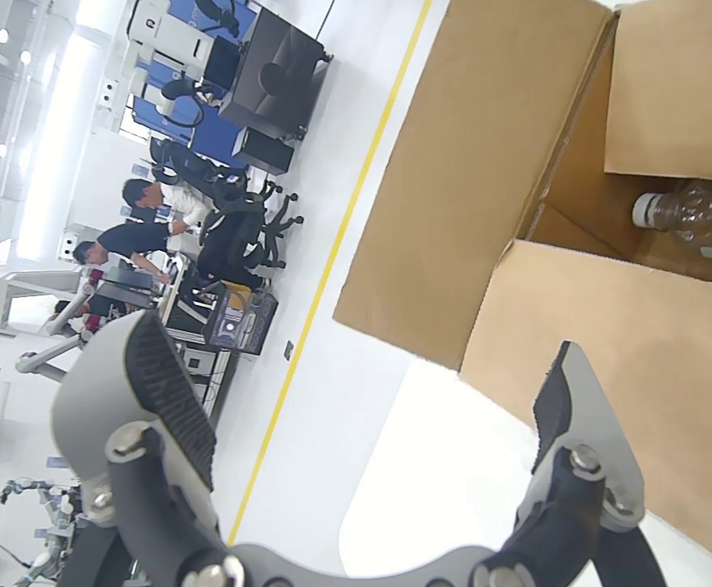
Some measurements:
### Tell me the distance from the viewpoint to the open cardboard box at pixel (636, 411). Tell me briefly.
It's 0.20 m away.

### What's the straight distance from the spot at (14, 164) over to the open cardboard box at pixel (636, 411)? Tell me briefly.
Looks like 8.19 m.

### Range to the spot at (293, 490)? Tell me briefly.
2.05 m from the camera.

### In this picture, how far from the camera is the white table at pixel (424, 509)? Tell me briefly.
0.50 m or so.

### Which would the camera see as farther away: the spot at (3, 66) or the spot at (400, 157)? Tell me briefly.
The spot at (3, 66).

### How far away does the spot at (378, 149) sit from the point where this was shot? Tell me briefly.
Its depth is about 2.27 m.

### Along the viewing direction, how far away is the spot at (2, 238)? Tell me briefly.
It's 6.01 m away.

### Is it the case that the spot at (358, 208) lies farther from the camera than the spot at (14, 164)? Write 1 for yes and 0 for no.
0

